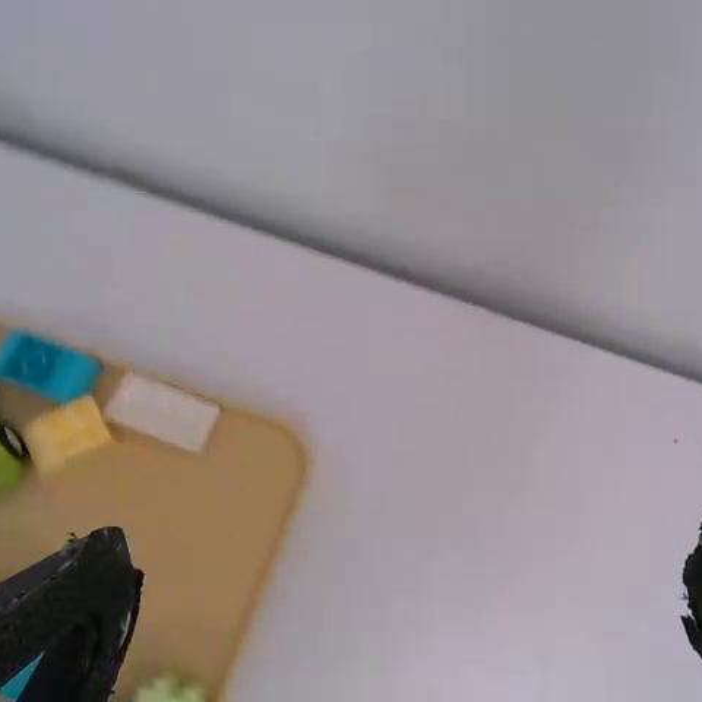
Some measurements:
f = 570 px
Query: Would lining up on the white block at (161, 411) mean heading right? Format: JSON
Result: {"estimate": false}
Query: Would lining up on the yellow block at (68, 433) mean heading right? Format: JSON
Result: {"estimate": false}
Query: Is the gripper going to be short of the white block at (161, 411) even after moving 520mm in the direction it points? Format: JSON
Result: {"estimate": false}
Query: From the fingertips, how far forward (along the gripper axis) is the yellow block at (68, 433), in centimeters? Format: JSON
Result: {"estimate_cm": 21.5}
